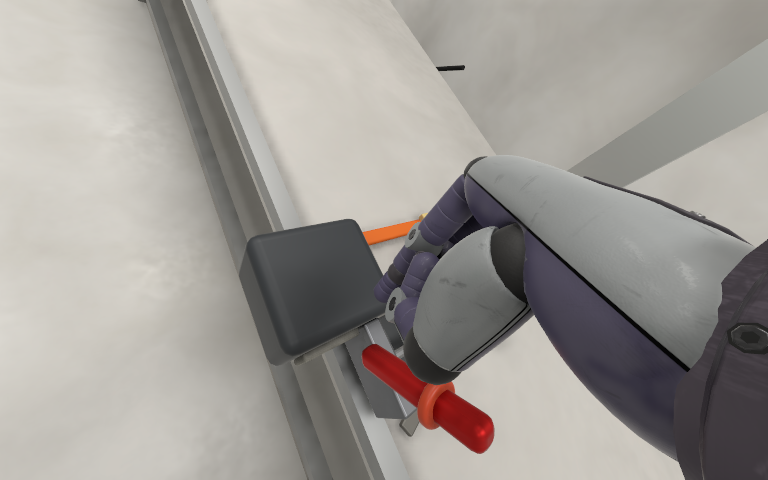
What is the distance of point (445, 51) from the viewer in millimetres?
2019

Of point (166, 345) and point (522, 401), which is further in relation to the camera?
point (166, 345)

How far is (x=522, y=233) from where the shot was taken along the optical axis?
0.076m

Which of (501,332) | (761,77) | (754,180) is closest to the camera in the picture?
(501,332)

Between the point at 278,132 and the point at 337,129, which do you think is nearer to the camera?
the point at 278,132

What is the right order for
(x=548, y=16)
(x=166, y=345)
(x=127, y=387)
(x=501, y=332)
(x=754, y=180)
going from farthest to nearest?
(x=548, y=16)
(x=754, y=180)
(x=166, y=345)
(x=127, y=387)
(x=501, y=332)

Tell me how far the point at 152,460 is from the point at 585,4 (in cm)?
264.0

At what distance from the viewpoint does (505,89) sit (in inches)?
69.24

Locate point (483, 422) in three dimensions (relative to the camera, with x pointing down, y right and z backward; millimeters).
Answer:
(118, 64, -174)

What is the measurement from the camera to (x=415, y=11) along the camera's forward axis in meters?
2.142

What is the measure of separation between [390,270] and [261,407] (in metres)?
1.163

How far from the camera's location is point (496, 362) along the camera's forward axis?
1.822 feet

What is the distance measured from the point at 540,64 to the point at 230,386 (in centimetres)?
225.1

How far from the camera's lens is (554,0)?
4.855ft

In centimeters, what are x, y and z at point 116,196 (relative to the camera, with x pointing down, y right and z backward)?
(-18.0, -110.9, -112.0)

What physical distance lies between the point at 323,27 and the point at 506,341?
103.9cm

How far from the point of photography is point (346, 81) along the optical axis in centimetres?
77.2

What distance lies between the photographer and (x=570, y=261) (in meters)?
0.058

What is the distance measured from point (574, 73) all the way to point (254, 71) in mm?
1680

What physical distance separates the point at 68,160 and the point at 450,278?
1681 mm

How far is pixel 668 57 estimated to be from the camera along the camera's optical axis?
3.996 feet

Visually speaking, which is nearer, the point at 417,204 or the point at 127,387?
the point at 417,204

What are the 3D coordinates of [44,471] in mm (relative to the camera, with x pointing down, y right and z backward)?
(630, -924, -736)
